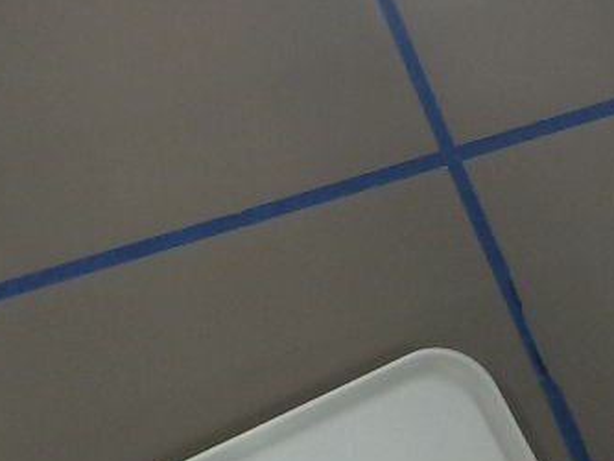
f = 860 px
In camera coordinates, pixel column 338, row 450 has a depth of 450 mm.
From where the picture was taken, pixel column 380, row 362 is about 462 mm away.
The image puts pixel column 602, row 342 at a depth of 474 mm.
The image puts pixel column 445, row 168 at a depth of 488 mm.
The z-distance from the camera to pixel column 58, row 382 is 446 mm.
